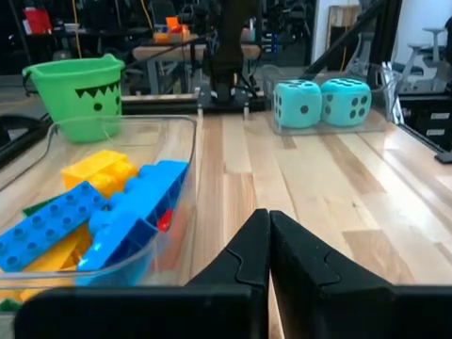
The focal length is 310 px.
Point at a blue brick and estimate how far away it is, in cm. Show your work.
Location: (16, 249)
Edge pixels: (36, 213), (56, 243)
Size in pixels = sqrt((56 - 36)^2 + (243 - 213)^2) = 36 px
Real size: about 3.1 cm
Depth = focal length * real size / size in pixels = 310 * 3.1 / 36 = 26.7 cm
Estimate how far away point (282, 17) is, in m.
2.430
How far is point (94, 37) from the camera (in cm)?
430.9
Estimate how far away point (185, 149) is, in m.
0.546
